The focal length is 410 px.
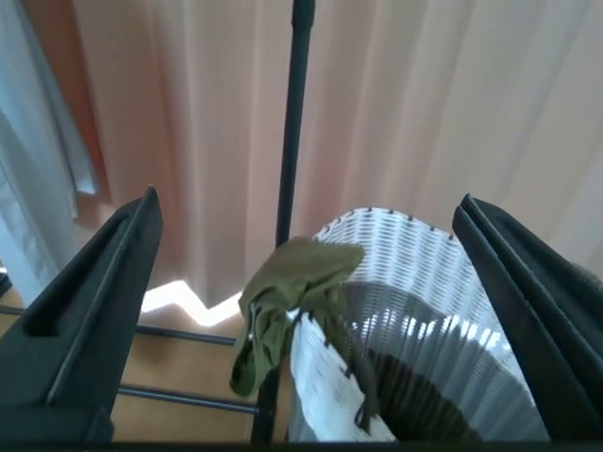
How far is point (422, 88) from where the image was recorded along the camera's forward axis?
77.9cm

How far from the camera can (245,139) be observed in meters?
0.818

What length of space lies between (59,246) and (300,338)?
442mm

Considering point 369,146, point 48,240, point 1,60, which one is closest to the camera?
point 1,60

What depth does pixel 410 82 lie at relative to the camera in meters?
0.769

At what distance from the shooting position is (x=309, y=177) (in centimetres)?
88.3

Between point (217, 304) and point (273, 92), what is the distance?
0.549 m

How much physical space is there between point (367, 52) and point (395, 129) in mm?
169

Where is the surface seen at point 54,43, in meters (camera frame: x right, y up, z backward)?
(-0.433, 0.320, -0.690)

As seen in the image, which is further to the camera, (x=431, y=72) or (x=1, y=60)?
(x=431, y=72)

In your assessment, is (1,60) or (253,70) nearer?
(1,60)

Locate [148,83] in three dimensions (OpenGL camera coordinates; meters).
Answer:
(-0.281, 0.262, -0.737)

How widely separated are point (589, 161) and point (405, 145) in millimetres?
335

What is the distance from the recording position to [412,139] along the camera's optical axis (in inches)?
33.30

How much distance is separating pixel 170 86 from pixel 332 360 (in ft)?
1.891

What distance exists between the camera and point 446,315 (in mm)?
709

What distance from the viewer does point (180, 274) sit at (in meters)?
1.047

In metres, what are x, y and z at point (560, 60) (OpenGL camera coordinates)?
(0.440, 0.281, -0.716)

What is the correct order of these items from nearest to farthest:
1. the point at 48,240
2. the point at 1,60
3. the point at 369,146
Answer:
the point at 1,60 → the point at 48,240 → the point at 369,146

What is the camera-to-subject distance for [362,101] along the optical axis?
78.0 cm

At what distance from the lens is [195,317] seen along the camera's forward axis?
39.07 inches

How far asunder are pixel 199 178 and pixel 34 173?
346mm

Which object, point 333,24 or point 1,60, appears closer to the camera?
point 1,60
